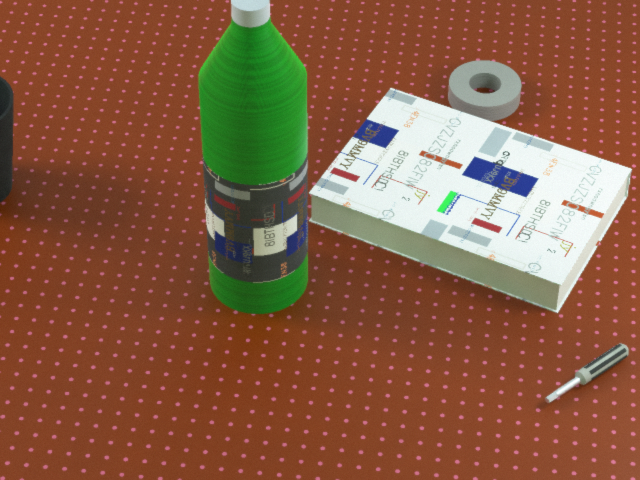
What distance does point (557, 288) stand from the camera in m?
1.588

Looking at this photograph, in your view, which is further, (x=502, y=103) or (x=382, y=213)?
(x=502, y=103)

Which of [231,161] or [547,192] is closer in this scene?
[231,161]

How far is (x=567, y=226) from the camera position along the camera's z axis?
1.632 m

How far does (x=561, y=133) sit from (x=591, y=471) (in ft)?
1.363

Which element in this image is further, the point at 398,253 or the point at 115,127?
the point at 115,127

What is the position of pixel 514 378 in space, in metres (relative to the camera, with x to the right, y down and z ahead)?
(0.165, 0.118, 1.552)

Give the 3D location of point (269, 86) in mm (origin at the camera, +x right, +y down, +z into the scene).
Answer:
(-40, -121, 1438)

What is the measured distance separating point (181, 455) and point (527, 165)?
0.439 m

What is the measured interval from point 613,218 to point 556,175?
0.222ft

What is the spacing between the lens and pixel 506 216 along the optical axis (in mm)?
1641

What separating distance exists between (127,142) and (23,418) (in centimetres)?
35.1

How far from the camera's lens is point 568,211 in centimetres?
164.6

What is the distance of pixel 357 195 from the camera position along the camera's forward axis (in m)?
1.660

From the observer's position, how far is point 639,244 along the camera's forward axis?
1667 mm

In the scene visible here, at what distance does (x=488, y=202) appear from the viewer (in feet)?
5.427

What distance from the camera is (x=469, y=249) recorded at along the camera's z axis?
161.1 cm
